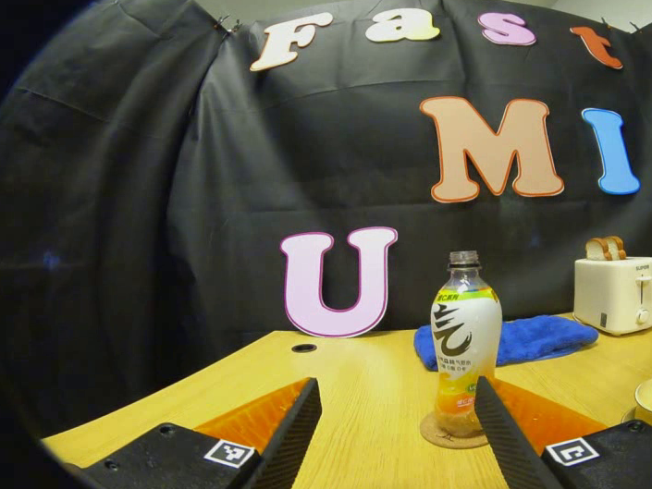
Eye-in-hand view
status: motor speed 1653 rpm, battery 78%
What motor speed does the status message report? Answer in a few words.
1653 rpm
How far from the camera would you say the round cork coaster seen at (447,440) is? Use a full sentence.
The round cork coaster seen at (447,440) sits 7.7 inches from the camera.
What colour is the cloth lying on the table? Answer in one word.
Blue
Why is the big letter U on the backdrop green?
It isn't green; it's pale pink.
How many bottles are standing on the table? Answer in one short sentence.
There is one bottle on the table.
